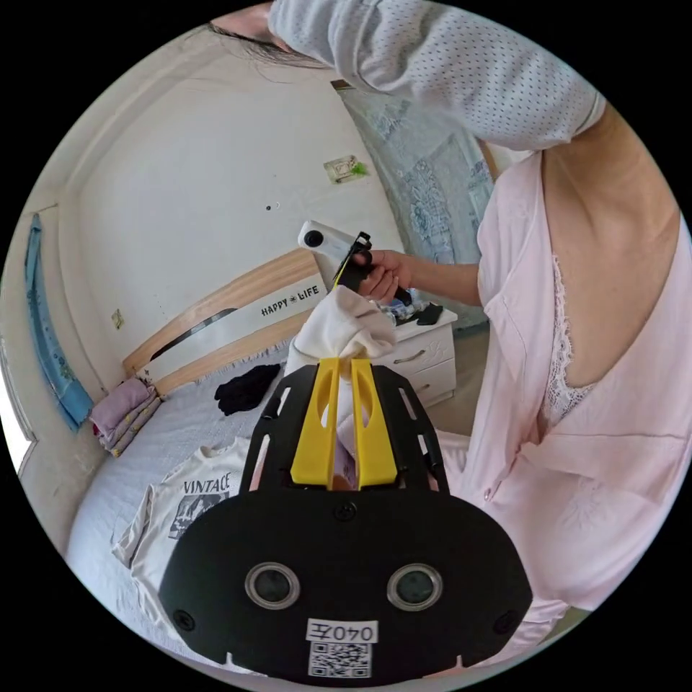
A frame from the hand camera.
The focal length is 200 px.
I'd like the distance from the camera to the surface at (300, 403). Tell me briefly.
That's 8.8cm.

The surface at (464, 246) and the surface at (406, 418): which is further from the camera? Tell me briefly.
The surface at (464, 246) is further away.

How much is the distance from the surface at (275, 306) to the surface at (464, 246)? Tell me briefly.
Straight line: 127.2cm.

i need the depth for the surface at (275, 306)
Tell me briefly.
About 107.8cm.

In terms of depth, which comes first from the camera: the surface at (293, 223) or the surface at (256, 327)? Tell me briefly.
That's the surface at (293, 223).

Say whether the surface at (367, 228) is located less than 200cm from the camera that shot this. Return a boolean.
true

